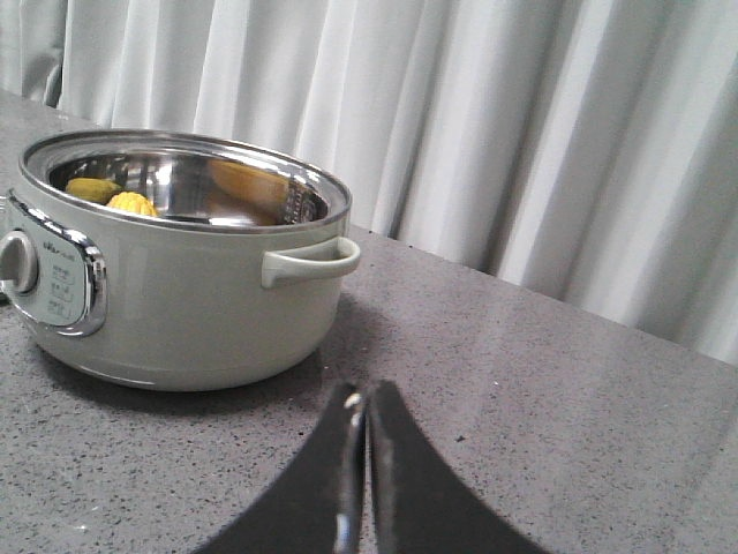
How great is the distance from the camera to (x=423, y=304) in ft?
2.049

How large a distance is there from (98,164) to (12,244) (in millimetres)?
133

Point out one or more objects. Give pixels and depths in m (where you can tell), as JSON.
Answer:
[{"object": "yellow corn", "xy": [130, 202]}, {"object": "pot", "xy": [195, 300], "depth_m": 0.348}]

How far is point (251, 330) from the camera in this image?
1.229 ft

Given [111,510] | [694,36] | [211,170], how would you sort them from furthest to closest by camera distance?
[694,36], [211,170], [111,510]

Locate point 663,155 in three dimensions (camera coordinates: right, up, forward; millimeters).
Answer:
(322, 122, 633)

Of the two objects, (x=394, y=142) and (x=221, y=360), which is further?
(x=394, y=142)

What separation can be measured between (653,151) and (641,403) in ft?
0.944

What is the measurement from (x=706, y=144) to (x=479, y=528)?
2.182 ft

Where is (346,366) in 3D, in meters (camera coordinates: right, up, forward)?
(-0.023, -0.086, 0.478)

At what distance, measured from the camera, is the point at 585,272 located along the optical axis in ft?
2.370

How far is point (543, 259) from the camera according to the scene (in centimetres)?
72.5

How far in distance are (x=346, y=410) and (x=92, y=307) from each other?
0.292 m

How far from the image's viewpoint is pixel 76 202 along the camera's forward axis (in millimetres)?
330

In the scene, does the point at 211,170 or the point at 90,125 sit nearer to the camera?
the point at 211,170

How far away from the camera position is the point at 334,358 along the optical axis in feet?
1.594

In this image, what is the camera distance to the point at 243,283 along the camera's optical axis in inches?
13.97

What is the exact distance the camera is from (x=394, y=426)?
91mm
